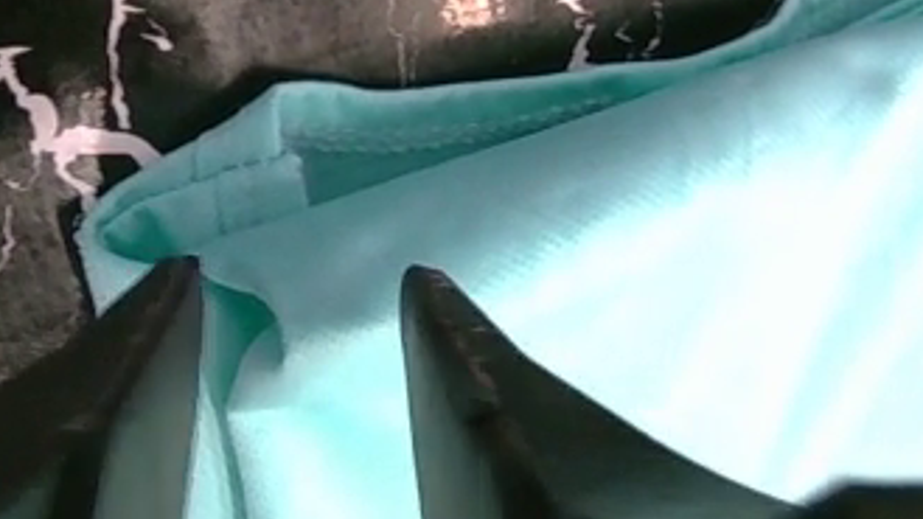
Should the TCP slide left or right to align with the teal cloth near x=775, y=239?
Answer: Right.
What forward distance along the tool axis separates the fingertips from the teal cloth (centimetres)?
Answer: 4.5 centimeters.
